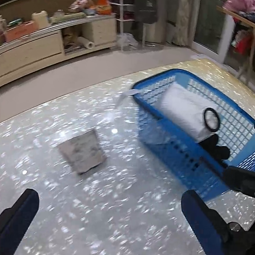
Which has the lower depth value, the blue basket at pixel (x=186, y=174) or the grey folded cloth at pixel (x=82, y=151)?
The blue basket is in front.

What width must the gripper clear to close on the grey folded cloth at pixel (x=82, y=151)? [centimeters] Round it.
I'd put it at 8 centimeters.

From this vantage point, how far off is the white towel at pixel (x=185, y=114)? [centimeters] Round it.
Somewhere near 29 centimeters.

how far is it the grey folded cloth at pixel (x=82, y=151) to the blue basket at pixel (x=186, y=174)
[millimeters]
It's about 221 millimeters.

